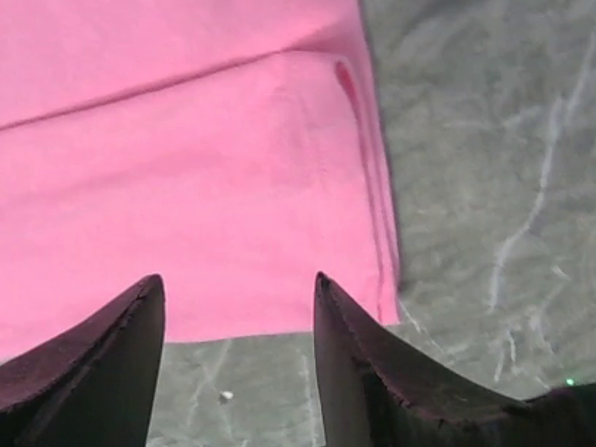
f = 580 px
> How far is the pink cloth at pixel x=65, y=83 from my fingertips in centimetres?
approx. 11.0 cm
